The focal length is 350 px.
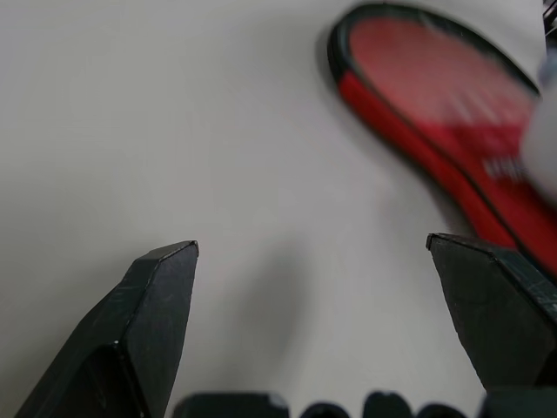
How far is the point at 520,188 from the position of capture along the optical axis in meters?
0.192

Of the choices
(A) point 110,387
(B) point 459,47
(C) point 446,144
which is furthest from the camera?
(B) point 459,47

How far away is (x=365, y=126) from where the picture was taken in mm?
211

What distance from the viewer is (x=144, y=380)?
0.205 ft

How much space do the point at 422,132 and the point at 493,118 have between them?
0.077m

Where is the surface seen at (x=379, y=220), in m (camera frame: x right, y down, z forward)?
(0.049, 0.005, 0.172)

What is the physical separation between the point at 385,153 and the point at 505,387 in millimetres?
153

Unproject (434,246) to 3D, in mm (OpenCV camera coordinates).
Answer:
(46, 11, 102)

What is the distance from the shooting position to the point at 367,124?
0.213m

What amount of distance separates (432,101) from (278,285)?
0.543 feet

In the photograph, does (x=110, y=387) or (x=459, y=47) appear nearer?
(x=110, y=387)

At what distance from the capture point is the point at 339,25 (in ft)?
0.776

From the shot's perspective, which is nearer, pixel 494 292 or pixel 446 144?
pixel 494 292

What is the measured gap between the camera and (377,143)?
206 millimetres

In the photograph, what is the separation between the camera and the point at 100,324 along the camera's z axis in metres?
0.060

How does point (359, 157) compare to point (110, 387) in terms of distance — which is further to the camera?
point (359, 157)

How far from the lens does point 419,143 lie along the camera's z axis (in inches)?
7.72

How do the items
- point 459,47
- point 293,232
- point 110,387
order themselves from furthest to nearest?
point 459,47 → point 293,232 → point 110,387

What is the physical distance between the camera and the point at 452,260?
9.1cm

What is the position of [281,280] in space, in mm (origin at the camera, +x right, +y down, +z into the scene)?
(0, 29, 141)

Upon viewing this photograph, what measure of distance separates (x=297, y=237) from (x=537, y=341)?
10.3 cm

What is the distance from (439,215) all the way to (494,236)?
28 millimetres
